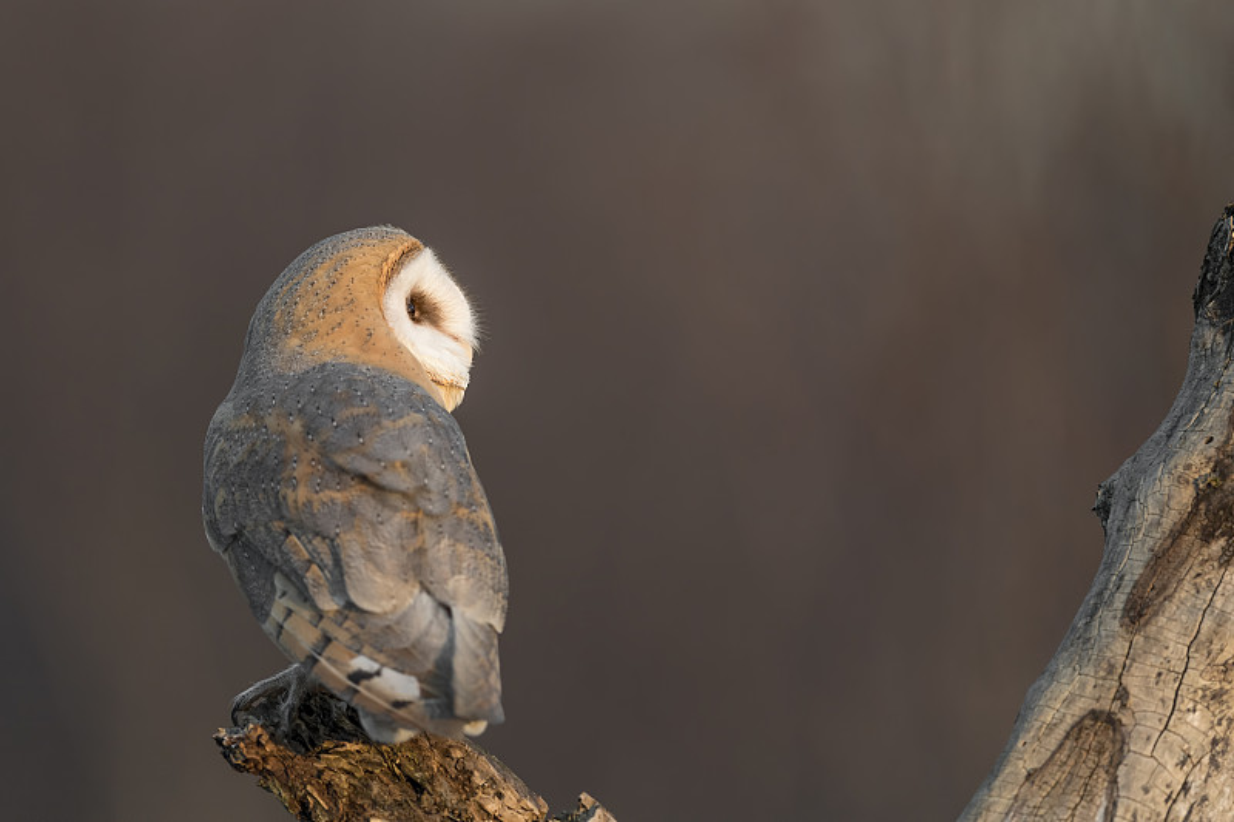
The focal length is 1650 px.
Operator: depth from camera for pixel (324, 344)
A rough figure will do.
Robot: 1016 millimeters
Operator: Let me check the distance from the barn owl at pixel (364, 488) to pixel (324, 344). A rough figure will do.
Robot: 144 millimeters
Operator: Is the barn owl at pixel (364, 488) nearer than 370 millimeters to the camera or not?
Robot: No
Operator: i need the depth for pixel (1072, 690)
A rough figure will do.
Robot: 897 millimeters
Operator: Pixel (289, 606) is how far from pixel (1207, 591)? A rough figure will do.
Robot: 497 millimeters
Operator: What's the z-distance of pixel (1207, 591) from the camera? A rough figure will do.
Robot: 893 millimeters
